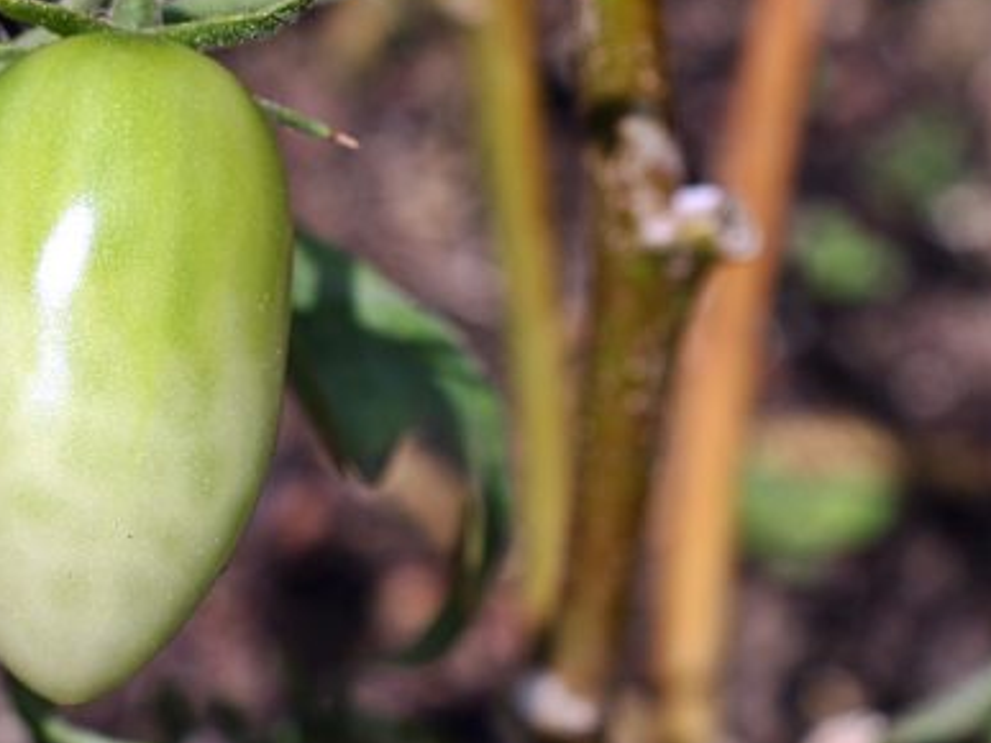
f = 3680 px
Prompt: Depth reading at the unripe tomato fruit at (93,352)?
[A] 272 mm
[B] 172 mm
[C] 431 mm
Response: A

